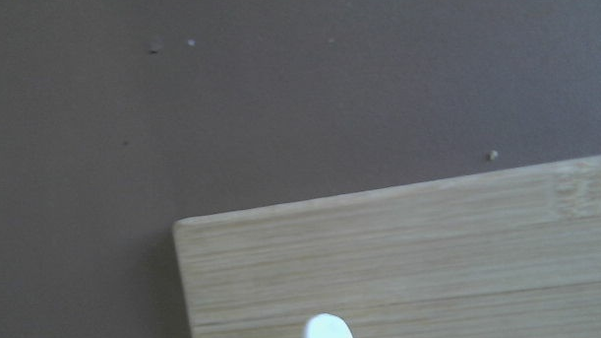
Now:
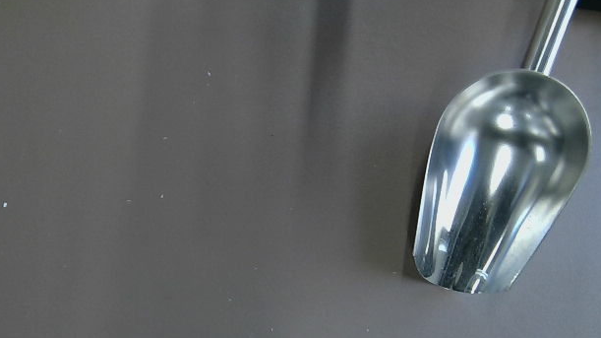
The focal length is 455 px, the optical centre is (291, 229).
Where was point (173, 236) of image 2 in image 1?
out of view
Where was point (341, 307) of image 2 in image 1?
out of view
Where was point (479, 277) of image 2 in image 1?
out of view
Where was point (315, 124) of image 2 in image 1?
out of view
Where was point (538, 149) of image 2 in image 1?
out of view
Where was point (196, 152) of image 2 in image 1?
out of view
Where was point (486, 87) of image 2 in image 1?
out of view
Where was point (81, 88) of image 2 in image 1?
out of view
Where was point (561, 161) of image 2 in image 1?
out of view
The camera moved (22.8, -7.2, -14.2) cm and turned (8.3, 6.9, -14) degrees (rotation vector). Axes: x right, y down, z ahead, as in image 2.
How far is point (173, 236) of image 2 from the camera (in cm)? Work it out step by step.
In image 1: out of view, so can't triangulate
Depth by eye ≈ 32.7 cm
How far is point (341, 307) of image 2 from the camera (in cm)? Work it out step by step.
In image 1: out of view, so can't triangulate
Depth by eye ≈ 32.3 cm
